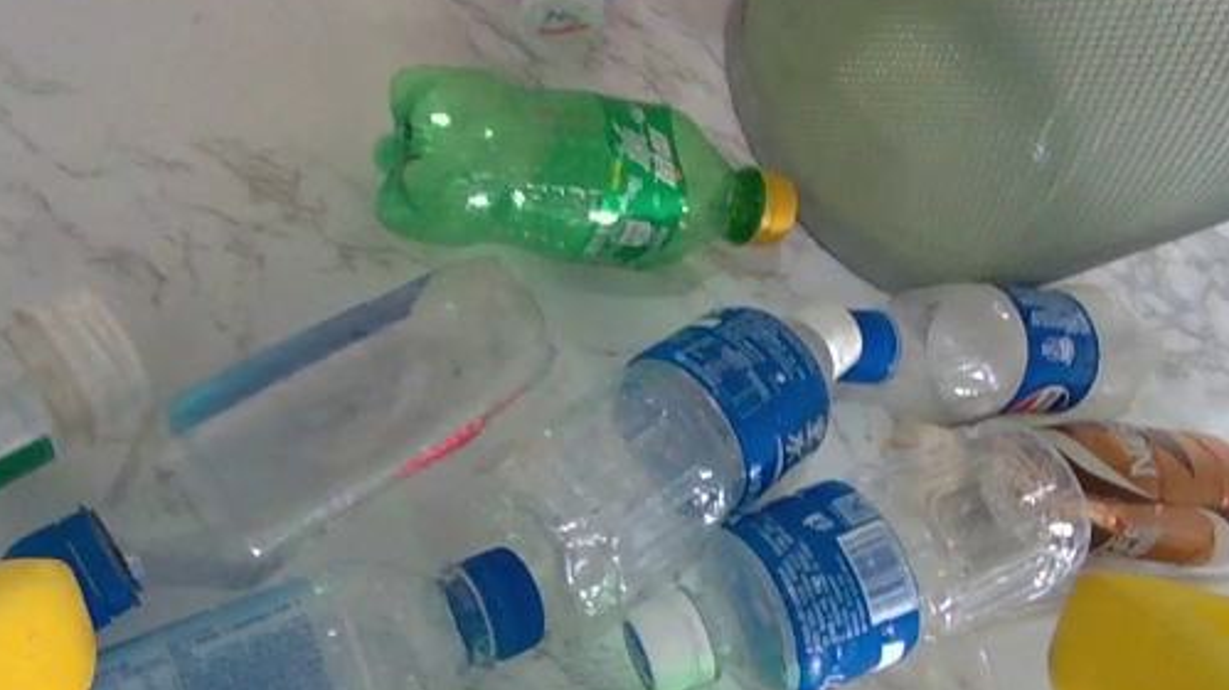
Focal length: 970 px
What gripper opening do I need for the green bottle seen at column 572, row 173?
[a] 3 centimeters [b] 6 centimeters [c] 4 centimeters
[b]
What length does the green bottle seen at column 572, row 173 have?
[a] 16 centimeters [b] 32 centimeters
[a]
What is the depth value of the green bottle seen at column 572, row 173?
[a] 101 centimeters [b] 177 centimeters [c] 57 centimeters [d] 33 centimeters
[d]
